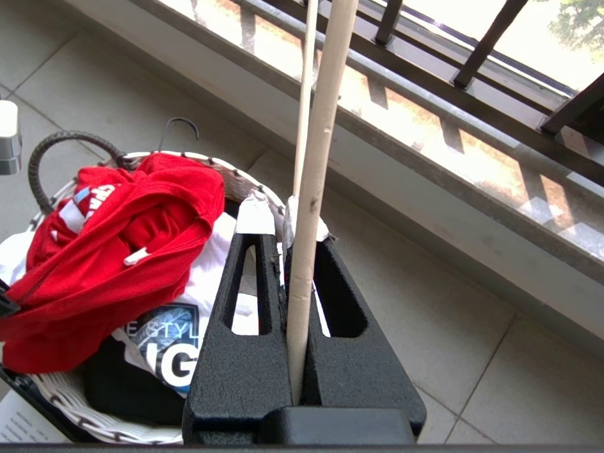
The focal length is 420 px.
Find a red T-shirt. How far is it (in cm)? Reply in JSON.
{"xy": [113, 261], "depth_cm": 43.3}
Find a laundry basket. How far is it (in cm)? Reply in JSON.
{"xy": [100, 421], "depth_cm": 45.5}
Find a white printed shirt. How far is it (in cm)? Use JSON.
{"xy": [171, 350], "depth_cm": 45.4}
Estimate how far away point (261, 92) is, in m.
0.750
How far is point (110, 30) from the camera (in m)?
0.970
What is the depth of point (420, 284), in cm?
80.8
